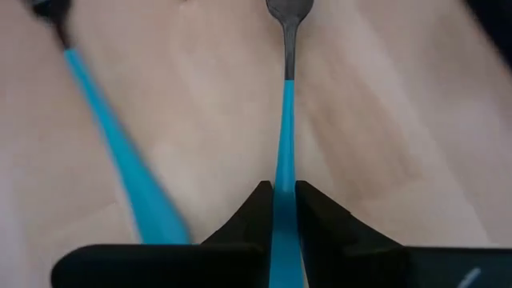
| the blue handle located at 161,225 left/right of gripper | Left. |
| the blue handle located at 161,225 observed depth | 10.8 centimetres. |
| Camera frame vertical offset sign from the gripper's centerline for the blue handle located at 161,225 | Down. |
